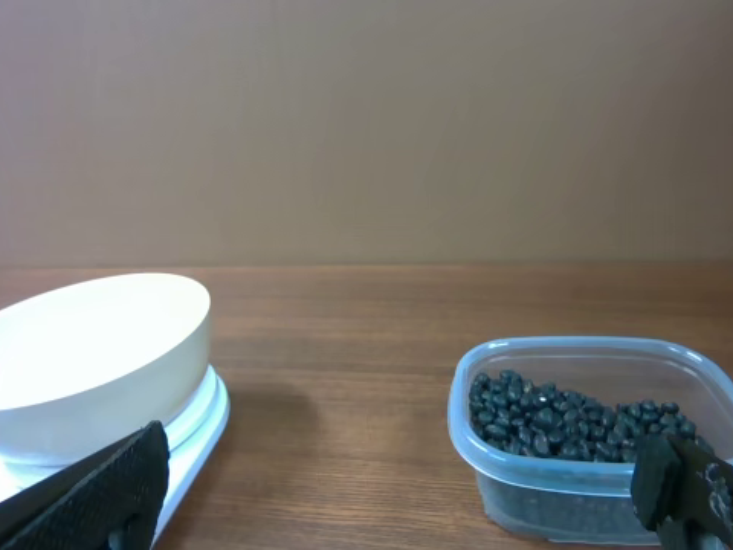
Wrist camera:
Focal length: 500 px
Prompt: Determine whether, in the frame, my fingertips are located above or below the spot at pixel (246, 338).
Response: below

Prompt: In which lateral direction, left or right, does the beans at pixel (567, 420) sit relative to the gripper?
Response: right

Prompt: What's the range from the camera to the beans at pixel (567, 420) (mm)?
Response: 287

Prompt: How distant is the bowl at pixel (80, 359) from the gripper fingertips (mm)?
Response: 374

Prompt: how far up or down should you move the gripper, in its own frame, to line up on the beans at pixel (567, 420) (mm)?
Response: down: 126

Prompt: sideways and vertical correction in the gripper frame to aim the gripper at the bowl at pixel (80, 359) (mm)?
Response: left: 251, down: 142

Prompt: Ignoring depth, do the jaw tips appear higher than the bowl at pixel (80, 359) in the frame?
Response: no

